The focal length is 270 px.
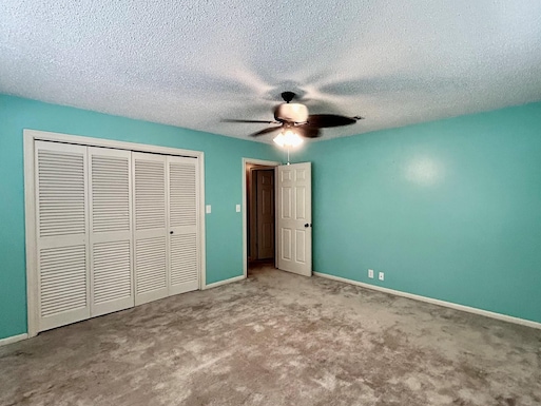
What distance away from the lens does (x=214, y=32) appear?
5.25 ft

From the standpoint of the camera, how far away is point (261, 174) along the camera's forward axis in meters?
6.05

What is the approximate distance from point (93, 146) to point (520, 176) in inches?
181

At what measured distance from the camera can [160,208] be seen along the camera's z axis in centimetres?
374

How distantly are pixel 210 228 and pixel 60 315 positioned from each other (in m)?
1.88

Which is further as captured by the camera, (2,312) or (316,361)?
(2,312)

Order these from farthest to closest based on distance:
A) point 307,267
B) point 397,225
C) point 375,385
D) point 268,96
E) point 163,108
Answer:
point 307,267 → point 397,225 → point 163,108 → point 268,96 → point 375,385

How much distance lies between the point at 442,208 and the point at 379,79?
78.0 inches

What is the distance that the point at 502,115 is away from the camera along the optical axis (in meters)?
2.74

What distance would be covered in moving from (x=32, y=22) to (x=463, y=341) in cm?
391

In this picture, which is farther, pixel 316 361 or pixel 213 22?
pixel 316 361

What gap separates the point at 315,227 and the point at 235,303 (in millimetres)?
1901

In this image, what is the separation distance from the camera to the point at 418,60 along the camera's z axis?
181 cm

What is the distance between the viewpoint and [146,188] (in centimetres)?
362

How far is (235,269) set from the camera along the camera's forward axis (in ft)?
14.8

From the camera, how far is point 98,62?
6.74 ft

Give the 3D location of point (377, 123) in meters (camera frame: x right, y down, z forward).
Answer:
(1.41, -1.03, 3.46)

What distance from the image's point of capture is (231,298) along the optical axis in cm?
371

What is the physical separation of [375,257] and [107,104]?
3.80 meters

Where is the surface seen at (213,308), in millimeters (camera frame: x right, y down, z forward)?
(-665, 1272, 3399)

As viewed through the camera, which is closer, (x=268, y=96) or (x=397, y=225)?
(x=268, y=96)

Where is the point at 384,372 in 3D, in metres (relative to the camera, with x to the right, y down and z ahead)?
(0.88, 1.30, 2.04)

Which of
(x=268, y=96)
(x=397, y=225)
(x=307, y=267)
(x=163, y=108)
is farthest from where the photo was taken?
(x=307, y=267)
